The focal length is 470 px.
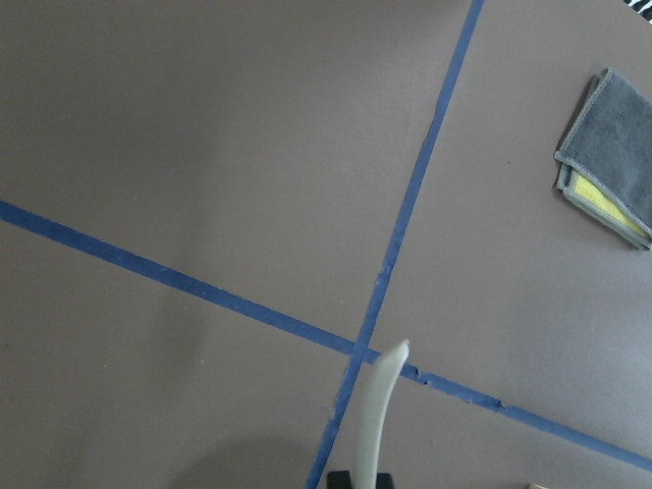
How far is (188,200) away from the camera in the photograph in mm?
297

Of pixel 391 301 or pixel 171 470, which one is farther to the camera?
pixel 391 301

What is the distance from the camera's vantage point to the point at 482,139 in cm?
38.1

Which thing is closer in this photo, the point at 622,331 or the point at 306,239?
the point at 306,239

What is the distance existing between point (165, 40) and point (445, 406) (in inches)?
12.50

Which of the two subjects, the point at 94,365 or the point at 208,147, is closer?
the point at 94,365

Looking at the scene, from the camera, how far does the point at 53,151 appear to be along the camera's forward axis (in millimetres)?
272

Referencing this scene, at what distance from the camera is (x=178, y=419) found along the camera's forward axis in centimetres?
28.5

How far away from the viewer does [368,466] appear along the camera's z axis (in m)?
0.19

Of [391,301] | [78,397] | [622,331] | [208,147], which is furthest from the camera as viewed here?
[622,331]

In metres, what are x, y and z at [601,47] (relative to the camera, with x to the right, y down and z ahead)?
(0.256, -0.186, 0.439)

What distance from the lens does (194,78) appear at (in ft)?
0.99

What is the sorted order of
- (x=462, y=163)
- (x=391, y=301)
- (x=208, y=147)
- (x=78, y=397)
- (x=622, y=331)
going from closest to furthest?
(x=78, y=397), (x=208, y=147), (x=391, y=301), (x=462, y=163), (x=622, y=331)

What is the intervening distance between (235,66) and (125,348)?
19.2cm

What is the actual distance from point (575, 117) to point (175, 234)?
0.35 metres

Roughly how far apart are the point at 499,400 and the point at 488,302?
0.252 feet

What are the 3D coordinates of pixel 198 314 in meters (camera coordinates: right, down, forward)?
(-0.079, 0.041, 0.294)

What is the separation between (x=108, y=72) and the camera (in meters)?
0.28

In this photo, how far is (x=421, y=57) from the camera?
36.6cm

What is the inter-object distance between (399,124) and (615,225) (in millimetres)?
222

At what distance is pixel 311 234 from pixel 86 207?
13.9cm

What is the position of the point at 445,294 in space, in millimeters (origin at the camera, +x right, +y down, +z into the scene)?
(90, 36, 358)

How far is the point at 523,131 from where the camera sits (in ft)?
1.30
